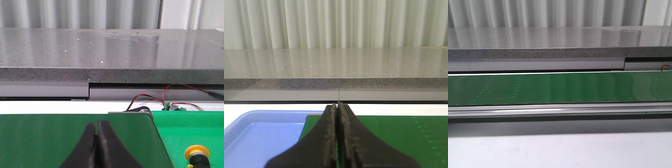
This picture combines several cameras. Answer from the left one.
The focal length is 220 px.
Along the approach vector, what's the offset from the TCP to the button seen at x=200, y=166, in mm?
Something like 176 millimetres.

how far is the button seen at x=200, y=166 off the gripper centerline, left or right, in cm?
Estimate: 15.2 centimetres right.

